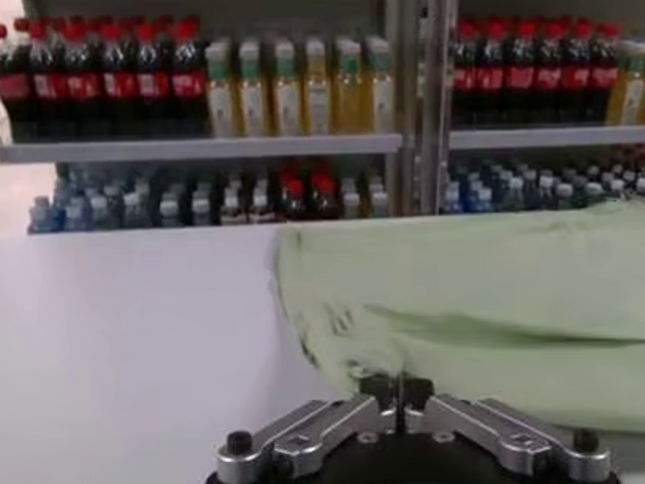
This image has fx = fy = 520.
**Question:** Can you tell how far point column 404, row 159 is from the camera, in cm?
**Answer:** 119.0 centimetres or so.

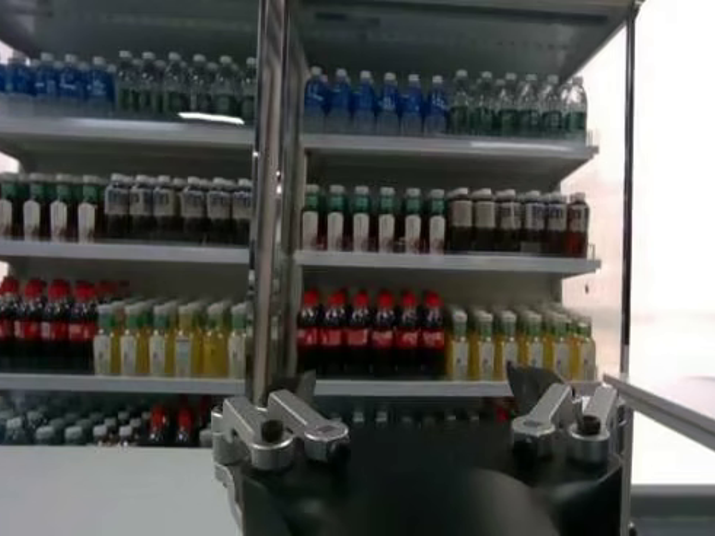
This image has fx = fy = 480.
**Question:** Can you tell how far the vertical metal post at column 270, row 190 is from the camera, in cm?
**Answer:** 123.4 centimetres or so.

